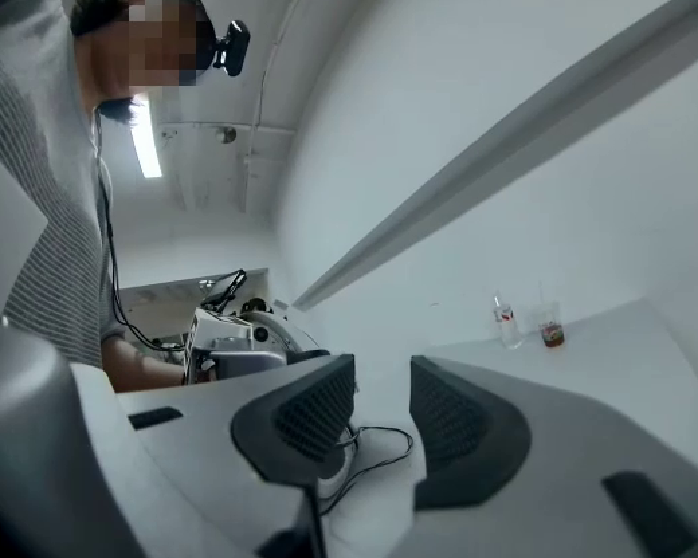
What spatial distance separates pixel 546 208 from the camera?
18.71 inches

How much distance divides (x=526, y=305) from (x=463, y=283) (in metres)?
0.297

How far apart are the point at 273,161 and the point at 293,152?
0.464 metres

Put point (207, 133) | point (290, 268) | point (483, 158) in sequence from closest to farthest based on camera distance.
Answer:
point (483, 158) < point (207, 133) < point (290, 268)

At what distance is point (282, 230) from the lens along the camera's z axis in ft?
9.493

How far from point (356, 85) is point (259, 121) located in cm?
127.9

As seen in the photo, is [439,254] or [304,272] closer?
[439,254]

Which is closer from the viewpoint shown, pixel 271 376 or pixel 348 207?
pixel 271 376

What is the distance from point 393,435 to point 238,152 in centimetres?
308.4

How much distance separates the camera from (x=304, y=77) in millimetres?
1336

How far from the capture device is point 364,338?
173.6 centimetres

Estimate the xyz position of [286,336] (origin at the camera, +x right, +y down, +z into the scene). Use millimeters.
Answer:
(-127, 116, 405)

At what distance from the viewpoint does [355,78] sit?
96.3 centimetres

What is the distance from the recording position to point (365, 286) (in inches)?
61.32

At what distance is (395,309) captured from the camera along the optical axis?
51.70 inches

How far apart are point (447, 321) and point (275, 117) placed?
2.418 metres

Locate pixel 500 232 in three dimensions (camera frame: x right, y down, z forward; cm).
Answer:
(59.5, -17.7, 65.0)

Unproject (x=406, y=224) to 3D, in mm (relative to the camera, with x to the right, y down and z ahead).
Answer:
(315, -303, 1061)

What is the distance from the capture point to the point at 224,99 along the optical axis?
1333mm

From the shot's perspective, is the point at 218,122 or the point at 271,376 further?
the point at 218,122

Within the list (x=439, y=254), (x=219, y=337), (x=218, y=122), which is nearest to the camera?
(x=219, y=337)

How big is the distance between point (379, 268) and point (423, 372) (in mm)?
1297

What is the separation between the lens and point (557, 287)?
0.497 metres
